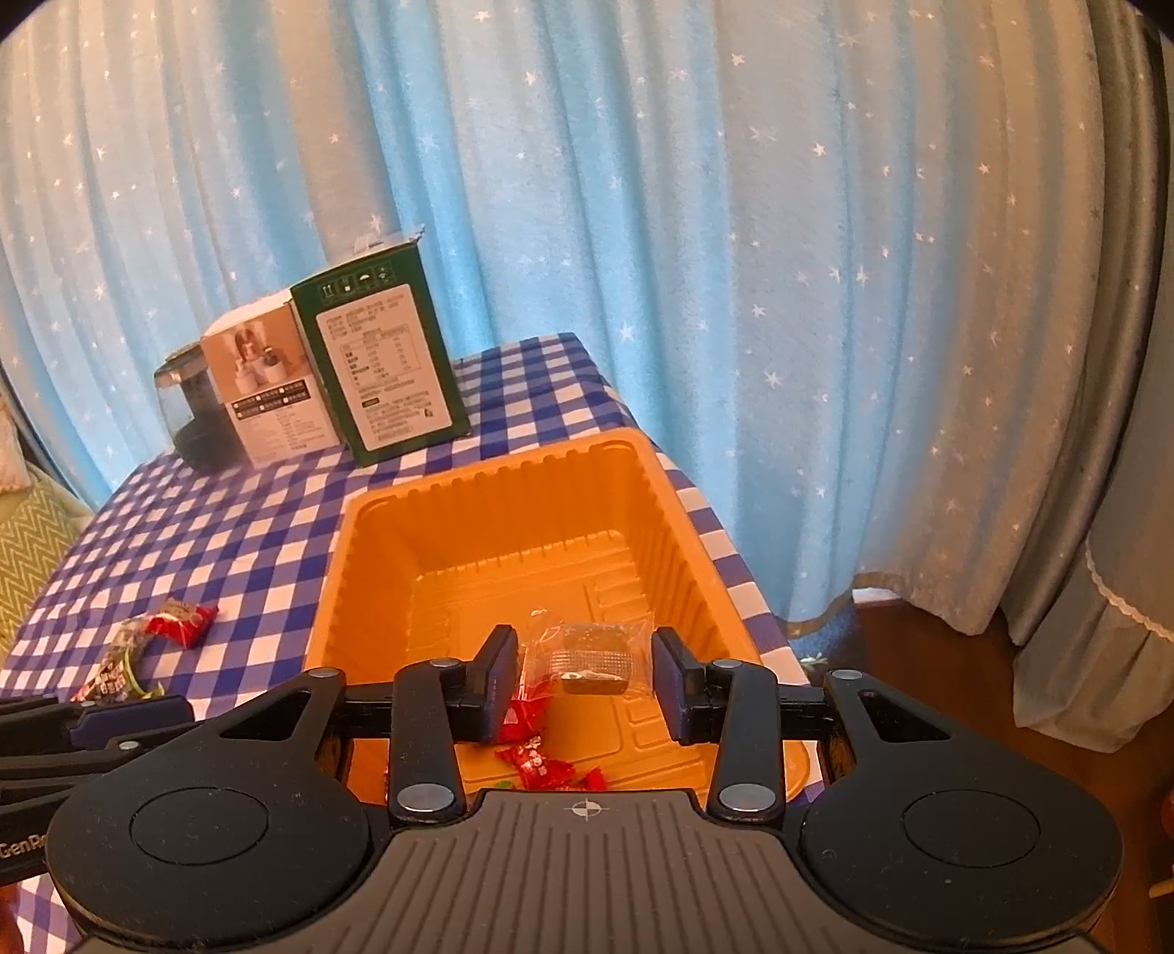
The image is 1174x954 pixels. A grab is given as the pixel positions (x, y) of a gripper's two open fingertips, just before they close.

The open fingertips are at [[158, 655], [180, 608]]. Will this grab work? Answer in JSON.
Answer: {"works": true}

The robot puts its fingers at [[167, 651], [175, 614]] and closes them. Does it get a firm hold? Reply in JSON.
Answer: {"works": true}

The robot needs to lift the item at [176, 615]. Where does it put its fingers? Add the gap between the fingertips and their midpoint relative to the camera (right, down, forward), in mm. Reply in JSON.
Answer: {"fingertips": [[165, 663], [197, 598]], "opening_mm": 74, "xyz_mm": [-341, 102, 367]}

